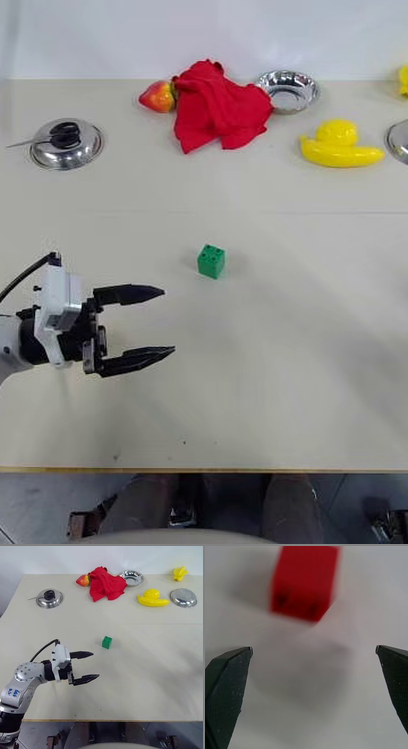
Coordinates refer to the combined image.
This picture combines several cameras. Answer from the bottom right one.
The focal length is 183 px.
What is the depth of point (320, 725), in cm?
10.2
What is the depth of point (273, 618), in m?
0.12
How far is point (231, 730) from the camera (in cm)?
7.3
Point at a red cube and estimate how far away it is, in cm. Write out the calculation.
Location: (305, 576)
Opposite edges: (275, 568), (335, 585)
Size in the image = sqrt((335 - 275)**2 + (585 - 568)**2) = 62 px
Real size ~ 3.4 cm
Depth = focal length * real size / size in the image = 183 * 3.4 / 62 = 10.0 cm
